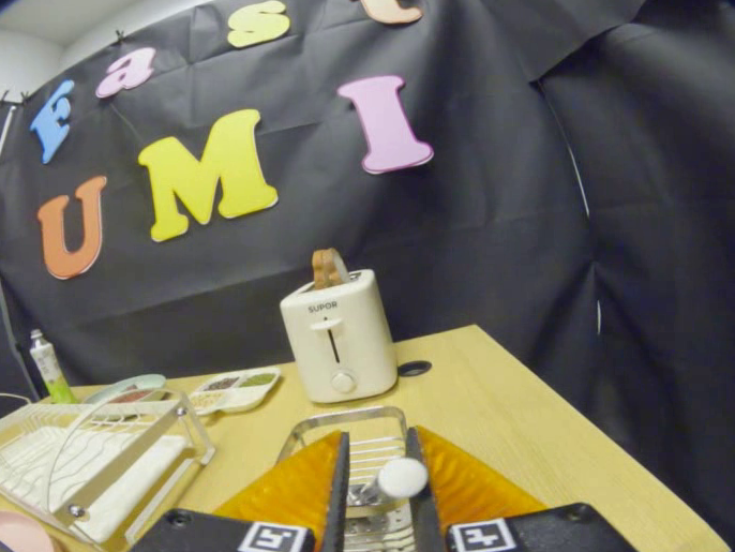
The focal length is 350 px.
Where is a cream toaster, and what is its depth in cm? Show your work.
Position in the image: (339, 337)
Edges: (292, 348), (387, 321)
Apparent span = √((387 − 292)² + (348 − 321)²) = 99 px
True span ≈ 12.3 cm
Depth = focal length × true span ÷ apparent span = 350 × 12.3 ÷ 99 = 43.5 cm
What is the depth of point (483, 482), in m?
0.09
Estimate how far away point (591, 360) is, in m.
0.78
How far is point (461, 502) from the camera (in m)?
0.08
